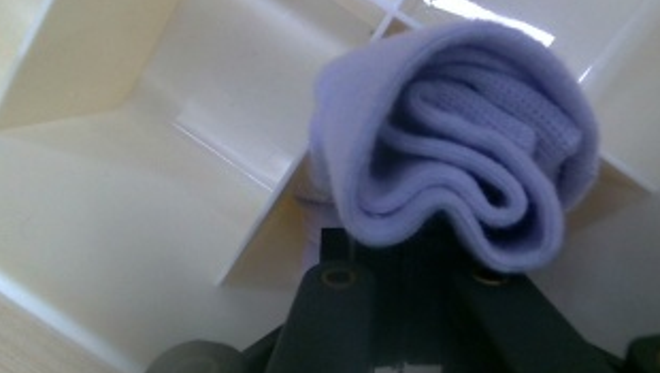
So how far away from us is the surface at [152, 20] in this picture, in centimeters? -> 12.5 centimeters
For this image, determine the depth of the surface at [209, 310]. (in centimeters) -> 8.7 centimeters
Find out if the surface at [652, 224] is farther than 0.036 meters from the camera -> yes
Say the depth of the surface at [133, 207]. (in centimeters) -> 10.3 centimeters
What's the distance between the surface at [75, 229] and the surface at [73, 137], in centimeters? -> 3.5 centimeters
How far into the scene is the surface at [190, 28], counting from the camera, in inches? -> 5.2 inches
